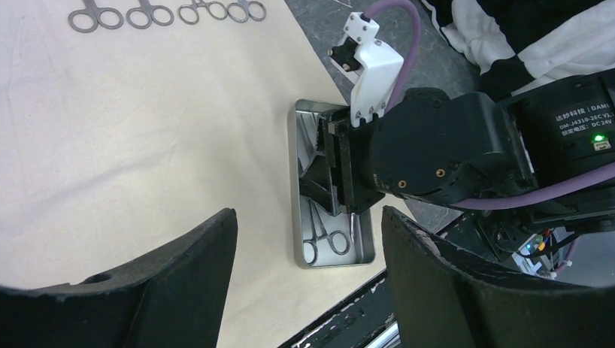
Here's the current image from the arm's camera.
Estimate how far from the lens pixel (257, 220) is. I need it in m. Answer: 0.358m.
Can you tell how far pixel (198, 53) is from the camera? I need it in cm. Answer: 39.7cm.
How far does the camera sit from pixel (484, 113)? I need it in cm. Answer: 15.7cm.
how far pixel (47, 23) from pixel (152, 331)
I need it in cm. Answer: 41.4cm.
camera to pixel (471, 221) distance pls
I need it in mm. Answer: 472mm.
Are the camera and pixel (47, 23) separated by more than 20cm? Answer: Yes.
